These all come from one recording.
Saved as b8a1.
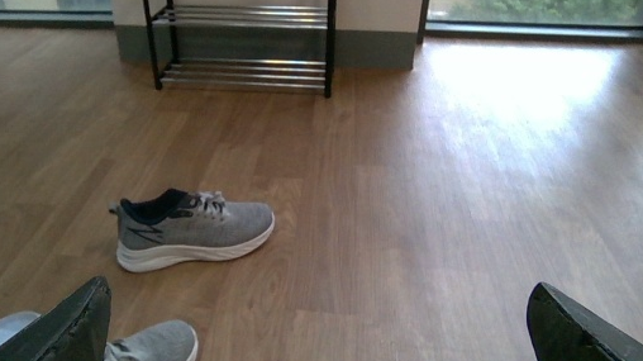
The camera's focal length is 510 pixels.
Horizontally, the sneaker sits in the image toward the left.
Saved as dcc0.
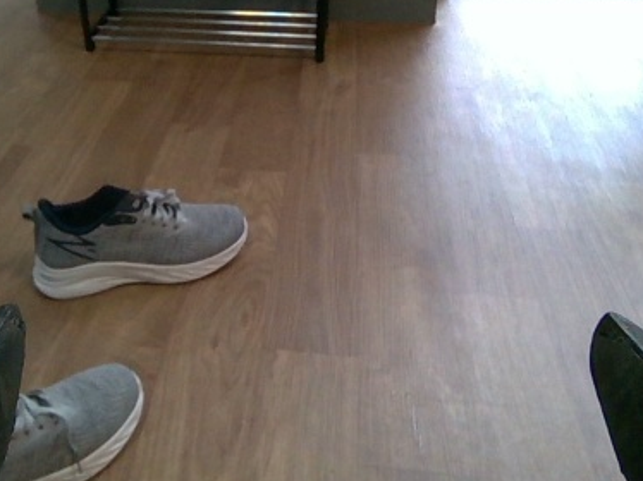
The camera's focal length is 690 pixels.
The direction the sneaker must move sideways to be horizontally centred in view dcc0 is right.
